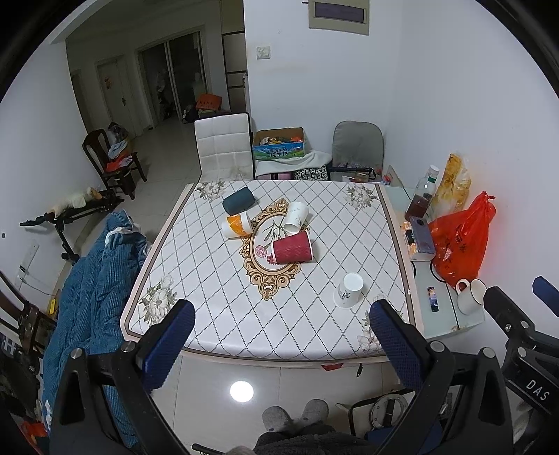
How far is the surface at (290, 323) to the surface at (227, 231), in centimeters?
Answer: about 33.9 centimeters
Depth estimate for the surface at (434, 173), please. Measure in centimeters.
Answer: about 56.5 centimeters
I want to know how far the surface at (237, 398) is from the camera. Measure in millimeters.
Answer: about 902 millimeters
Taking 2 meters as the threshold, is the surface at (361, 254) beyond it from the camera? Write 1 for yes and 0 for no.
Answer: 0
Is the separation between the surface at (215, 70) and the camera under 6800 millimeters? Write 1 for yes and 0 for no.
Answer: 1
